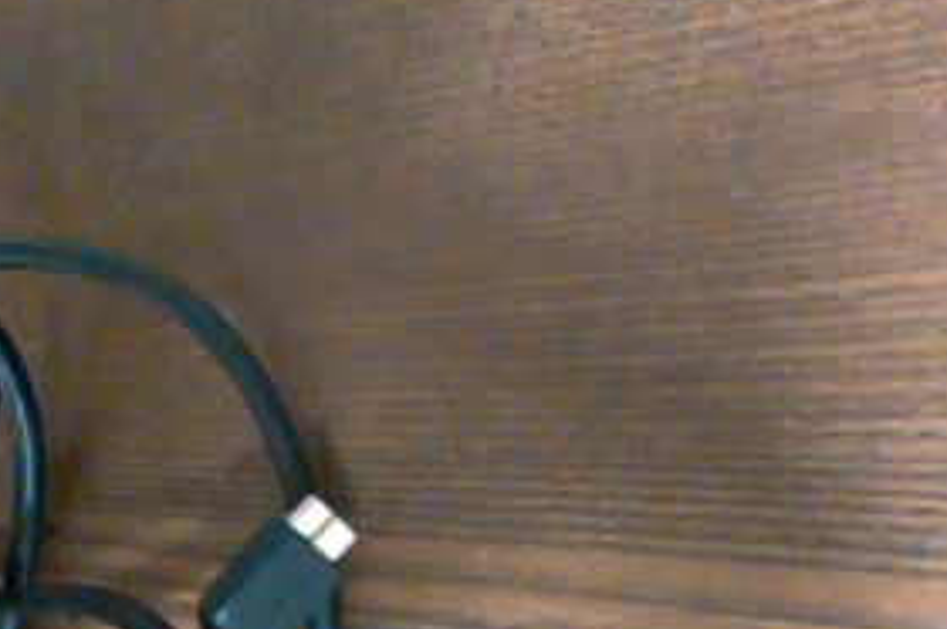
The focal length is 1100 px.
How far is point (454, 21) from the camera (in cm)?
17.8
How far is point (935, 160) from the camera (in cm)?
14.2
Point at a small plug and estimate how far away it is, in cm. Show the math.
Position in the image: (275, 583)
Edge pixels: (243, 544), (312, 613)
Span in the image = √((312 − 243)² + (613 − 544)²) = 98 px
Actual span ≈ 1.6 cm
Distance = focal length × actual span / span in the image = 1100 × 1.6 / 98 = 18.0 cm
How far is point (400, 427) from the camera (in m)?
0.181
